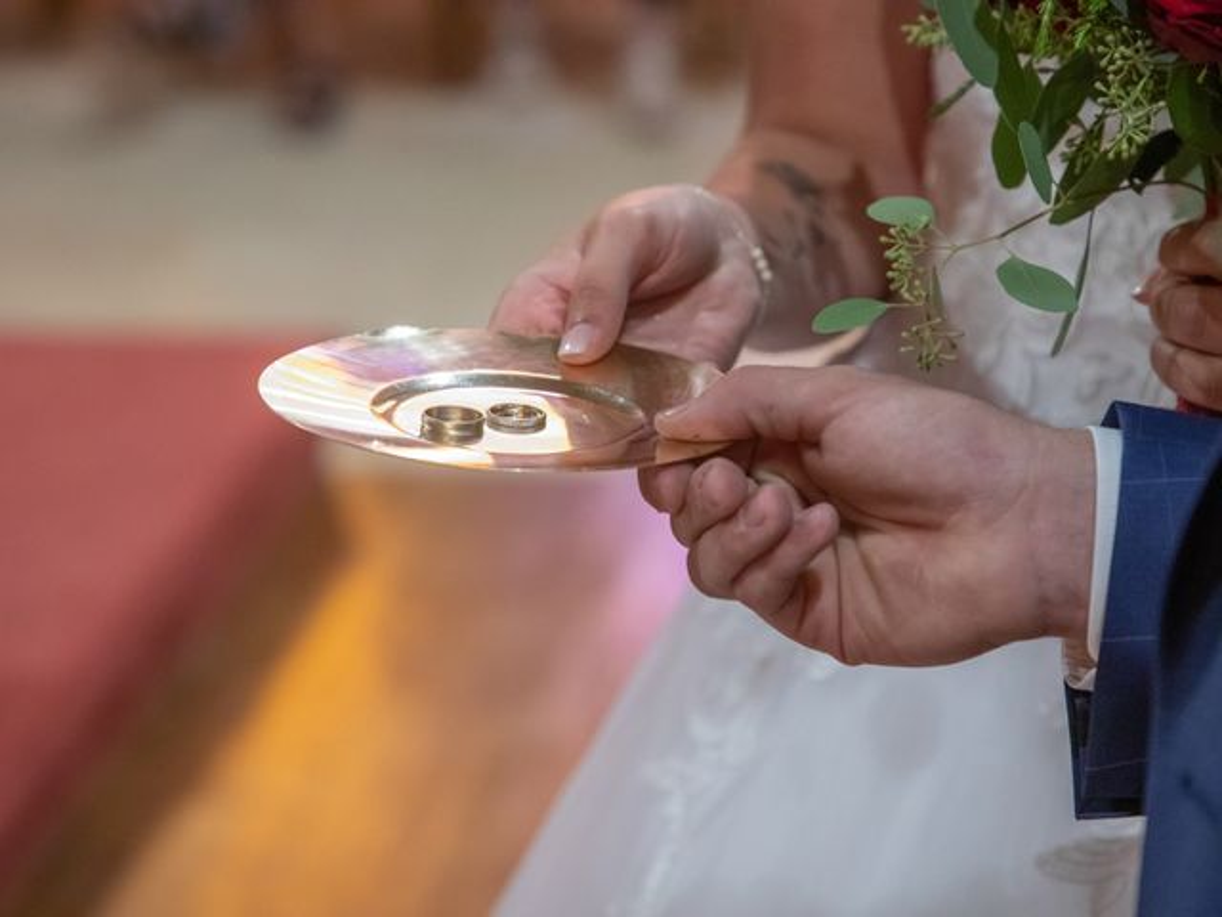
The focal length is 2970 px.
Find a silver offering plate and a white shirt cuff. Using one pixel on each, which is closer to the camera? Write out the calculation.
Silver offering plate: at (485, 398), depth ≈ 103.3 cm
White shirt cuff: at (1100, 551), depth ≈ 91.8 cm
Compare the depths: 91.8 < 103.3
Answer: white shirt cuff
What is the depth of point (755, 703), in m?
1.192
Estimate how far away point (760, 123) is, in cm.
124.4
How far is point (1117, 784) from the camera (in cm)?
93.7
